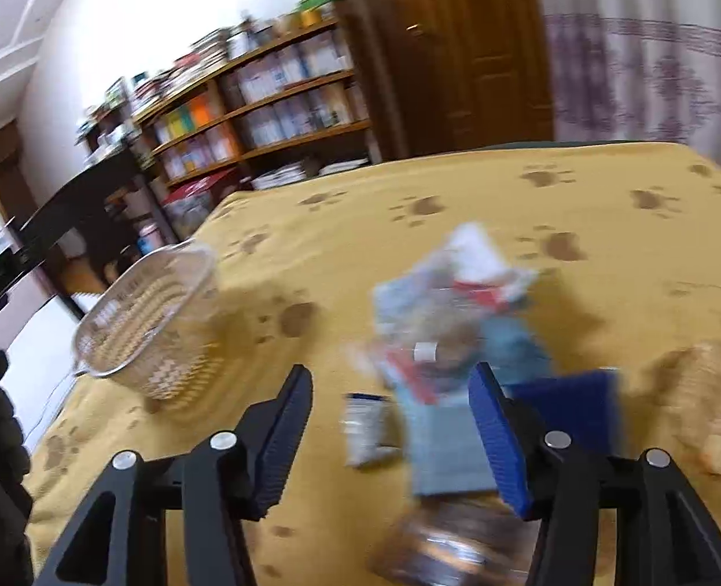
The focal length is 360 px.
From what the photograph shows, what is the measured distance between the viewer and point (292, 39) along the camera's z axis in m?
1.272

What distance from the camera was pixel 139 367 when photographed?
0.759ft

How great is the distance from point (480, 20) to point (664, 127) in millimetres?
1026

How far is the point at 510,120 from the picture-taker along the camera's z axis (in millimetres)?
1428

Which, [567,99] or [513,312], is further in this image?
[567,99]

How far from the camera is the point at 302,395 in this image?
0.103 meters

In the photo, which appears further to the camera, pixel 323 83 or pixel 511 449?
pixel 323 83

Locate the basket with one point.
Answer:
[151, 326]

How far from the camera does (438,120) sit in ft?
5.124

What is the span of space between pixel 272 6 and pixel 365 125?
87.4 cm

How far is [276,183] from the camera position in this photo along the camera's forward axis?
1.860m

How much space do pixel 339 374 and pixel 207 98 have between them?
6.677ft

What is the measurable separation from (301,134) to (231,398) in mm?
1674

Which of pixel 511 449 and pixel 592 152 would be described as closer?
pixel 511 449

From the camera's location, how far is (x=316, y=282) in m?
0.347

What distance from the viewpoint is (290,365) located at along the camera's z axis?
10.85 inches

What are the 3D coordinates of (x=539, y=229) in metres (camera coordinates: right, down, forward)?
(0.168, -0.059, 0.302)

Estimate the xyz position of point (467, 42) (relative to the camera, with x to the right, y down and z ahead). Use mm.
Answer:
(456, -1114, 1245)
